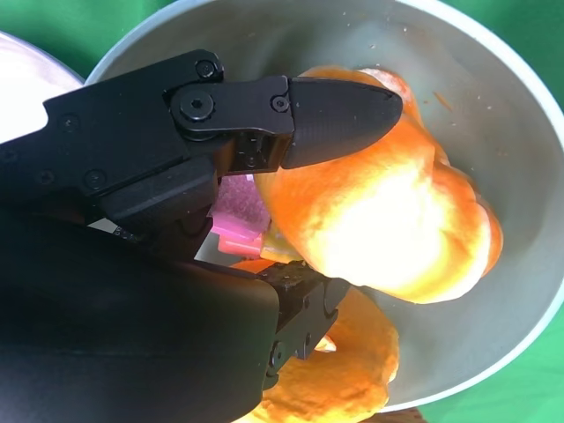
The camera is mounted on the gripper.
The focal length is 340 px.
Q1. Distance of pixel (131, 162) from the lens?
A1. 2.8 inches

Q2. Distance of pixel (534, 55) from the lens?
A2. 6.7 inches

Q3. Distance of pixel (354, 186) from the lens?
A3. 4.9 inches

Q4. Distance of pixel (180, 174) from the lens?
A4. 2.9 inches

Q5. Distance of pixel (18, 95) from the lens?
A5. 8.3 inches

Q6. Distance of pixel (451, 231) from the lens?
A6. 5.4 inches

